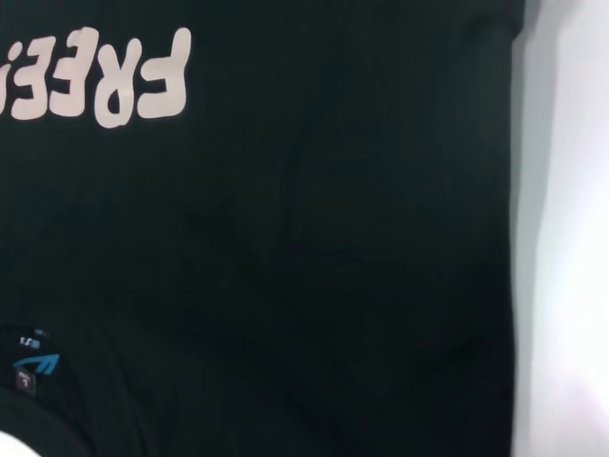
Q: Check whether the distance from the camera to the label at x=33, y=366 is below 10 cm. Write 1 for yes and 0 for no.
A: 0
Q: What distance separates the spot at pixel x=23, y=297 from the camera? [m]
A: Its depth is about 0.339 m.
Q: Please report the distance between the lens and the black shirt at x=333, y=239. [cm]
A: 24.2 cm from the camera.
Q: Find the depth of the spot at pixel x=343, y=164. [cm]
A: It's about 24.6 cm away.
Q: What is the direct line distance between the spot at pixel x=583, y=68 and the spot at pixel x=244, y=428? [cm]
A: Straight line: 19.4 cm.
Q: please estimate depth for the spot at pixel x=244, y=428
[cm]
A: Looks like 24.9 cm.
